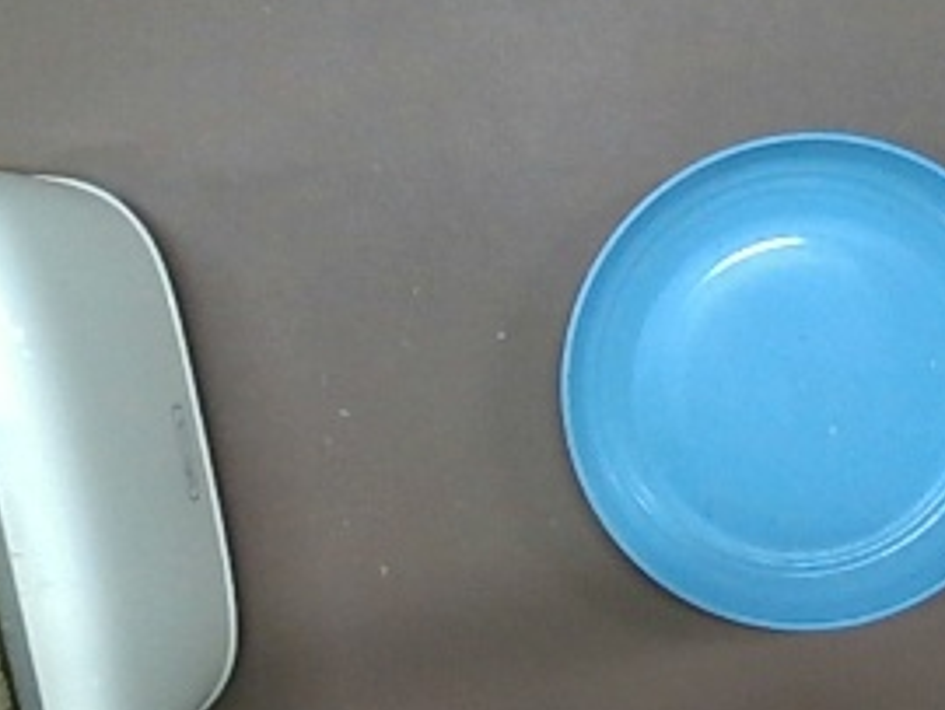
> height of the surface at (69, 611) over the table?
Approx. 16.0 cm.
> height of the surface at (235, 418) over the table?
Approx. 0.0 cm.
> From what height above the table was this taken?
Approx. 56.5 cm.
